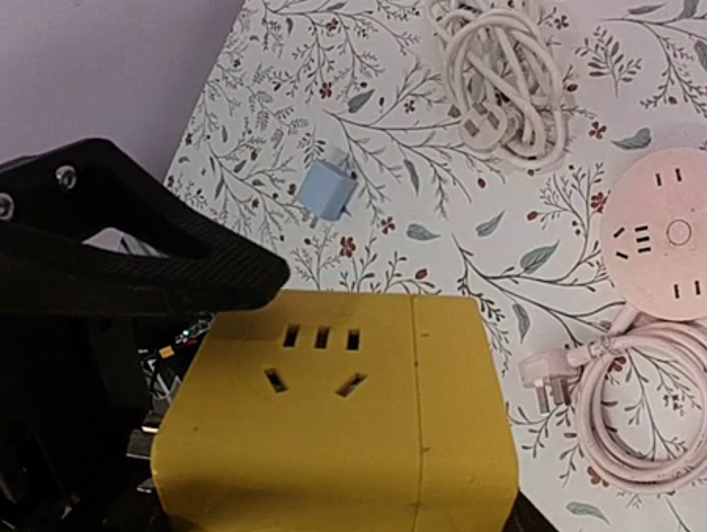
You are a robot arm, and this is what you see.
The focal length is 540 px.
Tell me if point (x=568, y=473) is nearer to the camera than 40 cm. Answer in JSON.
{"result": true}
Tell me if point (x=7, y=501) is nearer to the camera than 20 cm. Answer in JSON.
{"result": true}
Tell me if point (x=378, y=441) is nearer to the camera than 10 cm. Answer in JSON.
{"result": true}
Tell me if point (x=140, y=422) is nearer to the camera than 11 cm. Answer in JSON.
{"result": false}
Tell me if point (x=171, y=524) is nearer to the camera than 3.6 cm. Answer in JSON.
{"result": false}
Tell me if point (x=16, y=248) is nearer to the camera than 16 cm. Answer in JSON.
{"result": true}
